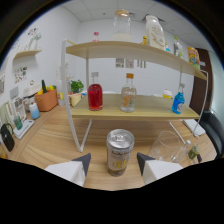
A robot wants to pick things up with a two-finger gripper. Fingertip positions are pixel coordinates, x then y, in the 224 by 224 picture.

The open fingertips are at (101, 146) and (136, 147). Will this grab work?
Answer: Yes

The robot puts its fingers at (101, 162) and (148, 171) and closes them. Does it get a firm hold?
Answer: No

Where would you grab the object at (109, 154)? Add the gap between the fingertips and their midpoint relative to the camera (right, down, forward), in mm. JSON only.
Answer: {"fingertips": [[102, 145], [136, 149]], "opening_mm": 74, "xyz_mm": [16, 74, 174]}

